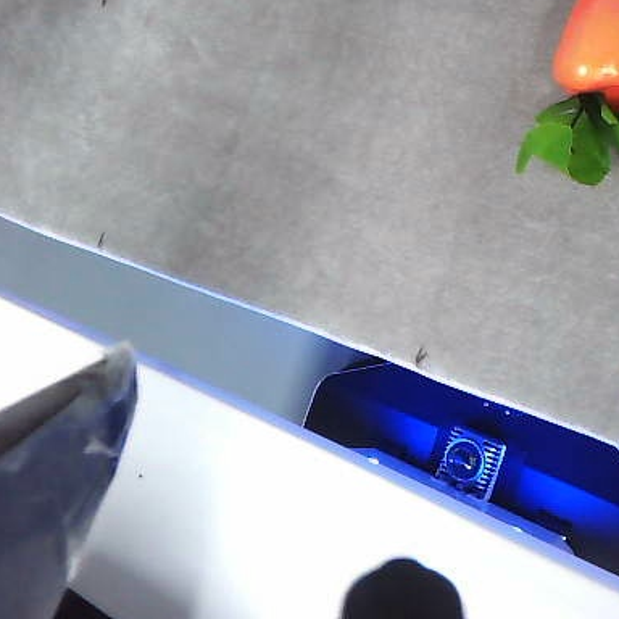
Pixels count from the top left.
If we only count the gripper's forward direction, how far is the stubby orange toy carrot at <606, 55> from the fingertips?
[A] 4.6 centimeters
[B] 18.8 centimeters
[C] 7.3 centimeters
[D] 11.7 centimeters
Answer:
B
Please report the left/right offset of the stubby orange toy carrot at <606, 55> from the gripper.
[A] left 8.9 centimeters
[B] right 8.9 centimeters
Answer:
B
